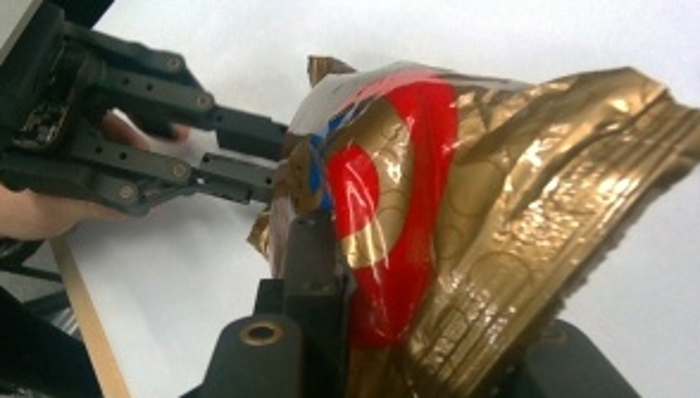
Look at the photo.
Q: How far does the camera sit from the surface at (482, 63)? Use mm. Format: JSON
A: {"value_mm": 217}
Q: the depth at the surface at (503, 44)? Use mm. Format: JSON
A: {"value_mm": 216}
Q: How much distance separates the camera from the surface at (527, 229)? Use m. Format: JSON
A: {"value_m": 0.065}
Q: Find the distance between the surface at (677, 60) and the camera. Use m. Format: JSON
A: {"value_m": 0.178}
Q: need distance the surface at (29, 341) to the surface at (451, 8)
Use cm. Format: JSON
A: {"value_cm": 41.8}
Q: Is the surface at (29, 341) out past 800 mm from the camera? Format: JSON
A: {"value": false}
